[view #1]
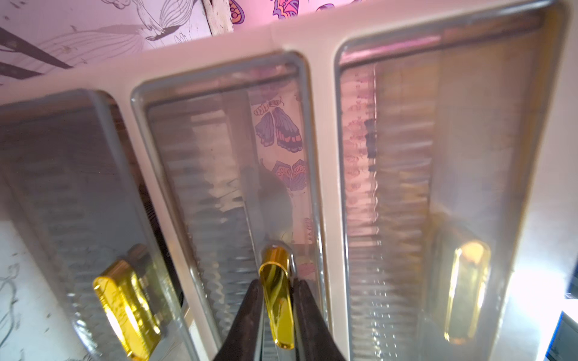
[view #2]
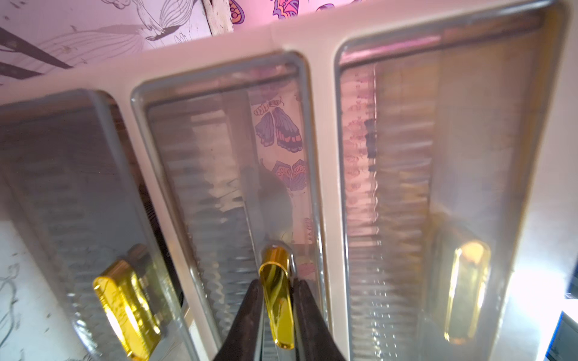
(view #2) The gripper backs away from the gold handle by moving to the right.
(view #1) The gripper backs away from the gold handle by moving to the right.
